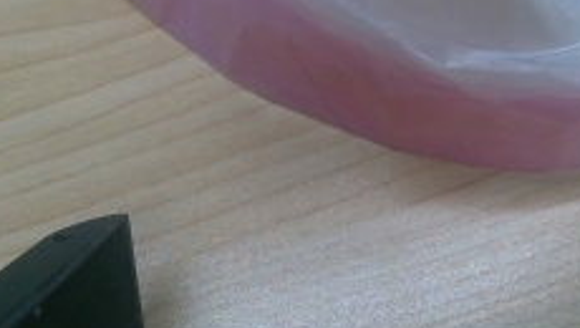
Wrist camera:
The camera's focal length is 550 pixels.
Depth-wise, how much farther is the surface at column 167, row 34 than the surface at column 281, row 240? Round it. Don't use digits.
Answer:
one inch
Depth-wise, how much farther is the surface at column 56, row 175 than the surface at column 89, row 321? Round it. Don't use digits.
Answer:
two inches
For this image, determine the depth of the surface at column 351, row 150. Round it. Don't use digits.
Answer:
five inches
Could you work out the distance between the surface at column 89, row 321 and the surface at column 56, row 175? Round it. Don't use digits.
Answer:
two inches
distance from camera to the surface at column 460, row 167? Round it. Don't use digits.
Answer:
four inches
